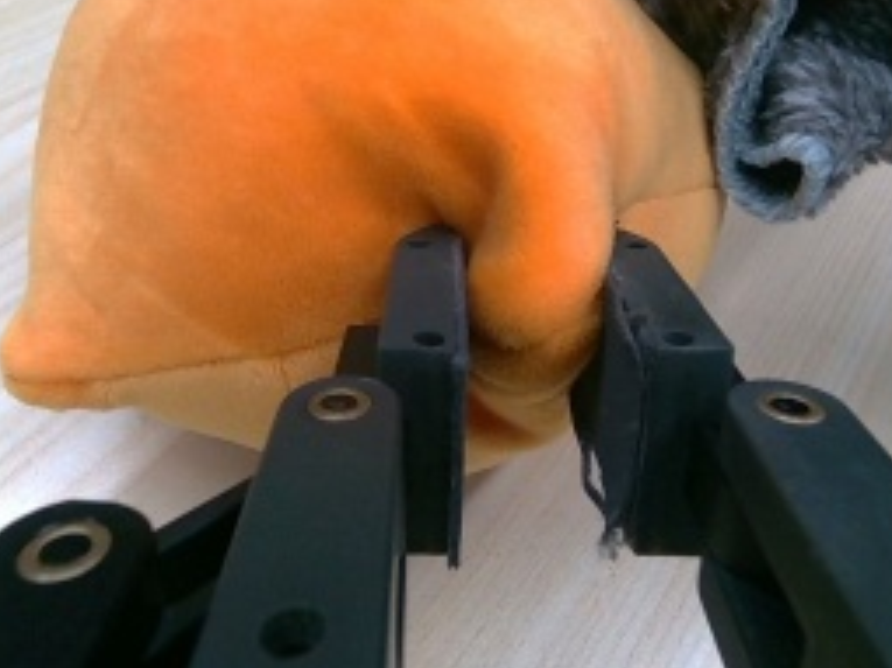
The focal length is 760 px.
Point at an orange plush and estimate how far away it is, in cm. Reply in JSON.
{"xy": [365, 64], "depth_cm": 9.4}
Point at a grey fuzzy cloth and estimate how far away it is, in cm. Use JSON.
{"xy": [855, 85], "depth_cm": 12.8}
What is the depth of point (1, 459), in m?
0.160
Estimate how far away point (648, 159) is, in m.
0.107
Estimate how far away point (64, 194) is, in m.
0.107
